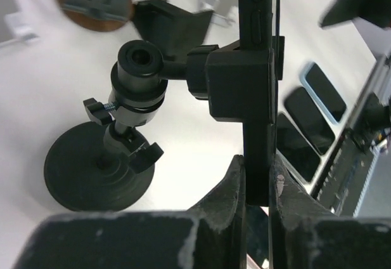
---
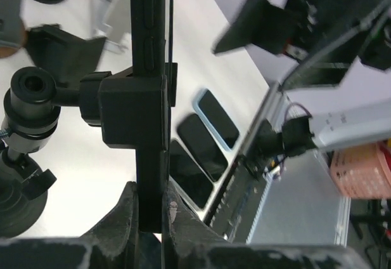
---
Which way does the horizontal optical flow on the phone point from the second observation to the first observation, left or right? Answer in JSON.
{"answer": "right"}

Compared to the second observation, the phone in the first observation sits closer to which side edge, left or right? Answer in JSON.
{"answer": "right"}

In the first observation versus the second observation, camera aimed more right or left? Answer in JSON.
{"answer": "left"}

